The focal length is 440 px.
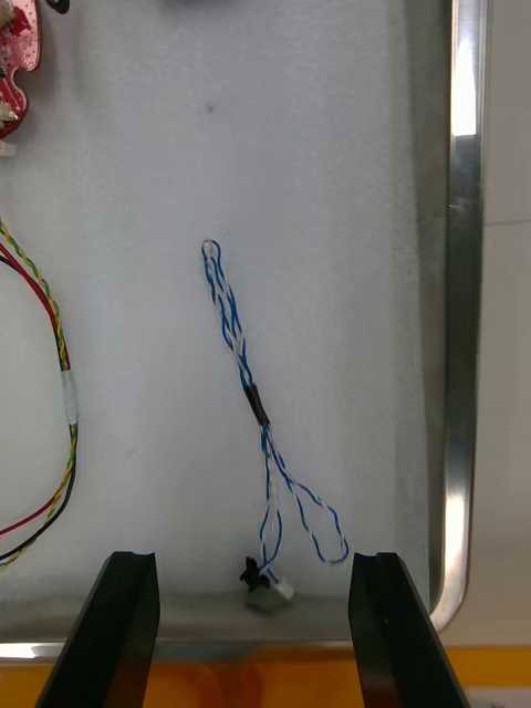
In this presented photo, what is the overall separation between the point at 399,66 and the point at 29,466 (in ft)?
0.737

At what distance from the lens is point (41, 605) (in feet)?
0.677

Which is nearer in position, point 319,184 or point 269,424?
point 319,184

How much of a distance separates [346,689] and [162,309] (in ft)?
0.654

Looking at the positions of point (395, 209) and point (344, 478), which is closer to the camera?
point (395, 209)

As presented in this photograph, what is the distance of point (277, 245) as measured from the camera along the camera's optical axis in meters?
0.174

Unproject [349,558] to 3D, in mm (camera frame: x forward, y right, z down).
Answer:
(204, 44, 96)

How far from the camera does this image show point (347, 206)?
170 mm

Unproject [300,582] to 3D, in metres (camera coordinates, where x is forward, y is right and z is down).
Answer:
(0.206, 0.021, 0.109)

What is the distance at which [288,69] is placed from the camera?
0.160 metres

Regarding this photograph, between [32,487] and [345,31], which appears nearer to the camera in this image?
[345,31]

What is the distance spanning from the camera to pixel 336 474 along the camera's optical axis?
19.5 cm

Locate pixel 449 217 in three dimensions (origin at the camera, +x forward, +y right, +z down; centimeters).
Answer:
(16.5, 7.3, -5.2)

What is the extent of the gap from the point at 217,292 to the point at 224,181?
43 mm

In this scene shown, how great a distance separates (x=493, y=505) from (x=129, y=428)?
16.8 cm

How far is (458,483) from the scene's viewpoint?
0.561 feet

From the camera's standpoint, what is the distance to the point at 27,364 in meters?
0.188

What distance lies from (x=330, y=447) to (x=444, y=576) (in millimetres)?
68

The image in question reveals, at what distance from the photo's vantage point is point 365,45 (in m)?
0.157

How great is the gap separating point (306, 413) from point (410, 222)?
8.8 centimetres

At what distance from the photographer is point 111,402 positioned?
0.190m
